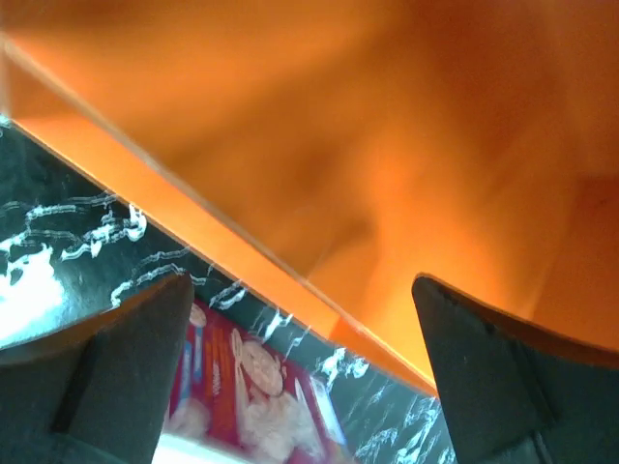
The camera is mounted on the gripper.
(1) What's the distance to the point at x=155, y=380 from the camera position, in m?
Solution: Approximately 0.110 m.
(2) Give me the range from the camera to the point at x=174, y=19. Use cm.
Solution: Close to 11.1 cm.
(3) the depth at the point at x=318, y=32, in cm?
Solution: Looks like 14.1 cm.
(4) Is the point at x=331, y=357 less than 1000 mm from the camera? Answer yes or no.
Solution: yes
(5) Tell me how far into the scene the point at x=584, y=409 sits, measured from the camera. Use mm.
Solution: Roughly 60 mm.
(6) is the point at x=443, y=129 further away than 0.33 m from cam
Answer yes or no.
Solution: no
